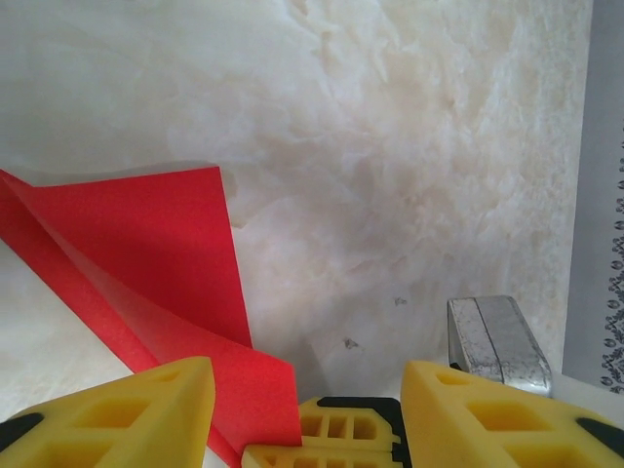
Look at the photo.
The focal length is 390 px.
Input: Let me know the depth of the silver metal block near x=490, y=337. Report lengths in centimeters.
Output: 12.5 cm
